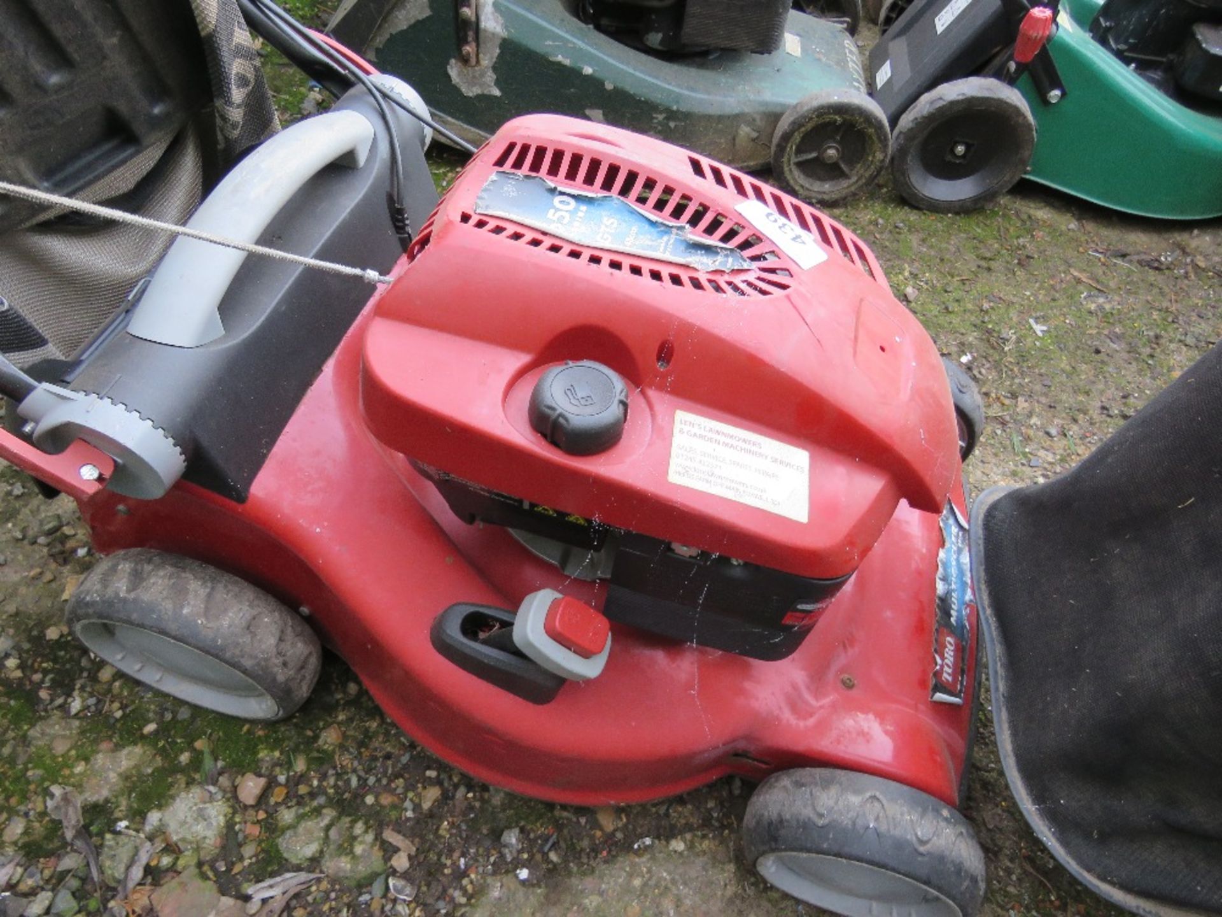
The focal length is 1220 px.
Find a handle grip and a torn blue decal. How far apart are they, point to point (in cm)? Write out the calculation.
Handle grip: at (240, 220), depth: about 82.9 cm
Torn blue decal: at (600, 223), depth: about 77.9 cm
Difference in the image plane: about 24.5 cm
Depth difference = 82.9 - 77.9 = 5.0 cm
Total distance = sqrt(difference in the image plane^2 + depth difference^2) = sqrt(24.5^2 + 5.0^2) = 25.0 cm
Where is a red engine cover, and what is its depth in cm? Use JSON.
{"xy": [685, 335], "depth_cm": 73.4}
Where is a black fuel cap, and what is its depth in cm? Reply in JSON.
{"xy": [580, 407], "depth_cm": 70.0}
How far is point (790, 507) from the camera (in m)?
0.720
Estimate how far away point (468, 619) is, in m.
0.843
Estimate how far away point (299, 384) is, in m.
0.893
